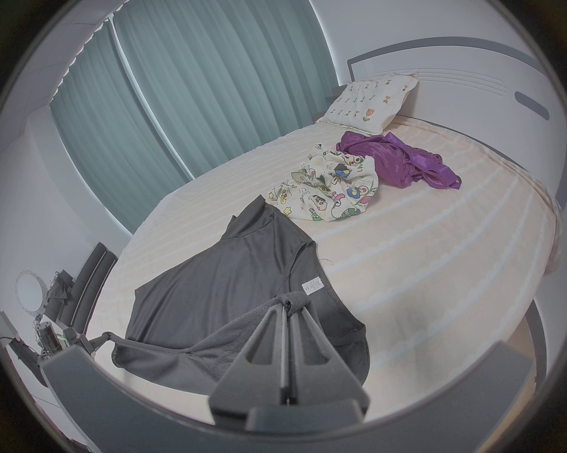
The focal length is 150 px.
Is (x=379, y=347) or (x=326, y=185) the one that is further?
(x=326, y=185)

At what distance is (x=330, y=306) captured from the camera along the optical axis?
0.677 feet

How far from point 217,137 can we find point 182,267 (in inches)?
55.57

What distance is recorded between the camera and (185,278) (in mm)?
353

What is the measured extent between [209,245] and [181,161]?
149.6 cm

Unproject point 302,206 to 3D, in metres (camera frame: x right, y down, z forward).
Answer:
(0.048, -0.050, 0.366)

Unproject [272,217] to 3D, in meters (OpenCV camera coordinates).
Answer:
(-0.027, -0.023, 0.386)

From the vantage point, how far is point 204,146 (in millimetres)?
1338

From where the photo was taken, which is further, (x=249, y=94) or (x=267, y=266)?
(x=249, y=94)

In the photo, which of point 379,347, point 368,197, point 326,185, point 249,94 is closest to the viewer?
point 379,347

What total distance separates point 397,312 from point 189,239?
595 millimetres

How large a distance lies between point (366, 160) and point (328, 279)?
0.241 m

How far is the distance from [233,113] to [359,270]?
1603 millimetres

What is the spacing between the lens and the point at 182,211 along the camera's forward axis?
733 millimetres

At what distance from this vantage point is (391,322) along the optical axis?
0.521ft

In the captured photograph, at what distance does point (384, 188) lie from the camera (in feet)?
1.108

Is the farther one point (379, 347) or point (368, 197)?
point (368, 197)

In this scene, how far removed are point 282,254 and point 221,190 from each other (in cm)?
55.5

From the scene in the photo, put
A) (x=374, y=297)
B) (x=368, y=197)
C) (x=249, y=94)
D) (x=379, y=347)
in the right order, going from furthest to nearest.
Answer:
(x=249, y=94)
(x=368, y=197)
(x=374, y=297)
(x=379, y=347)

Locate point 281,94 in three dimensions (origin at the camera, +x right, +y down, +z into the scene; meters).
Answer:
(-0.017, -1.232, 1.153)

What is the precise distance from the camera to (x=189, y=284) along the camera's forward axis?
33.4 centimetres

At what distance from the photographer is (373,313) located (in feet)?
0.583

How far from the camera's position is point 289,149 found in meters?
0.790
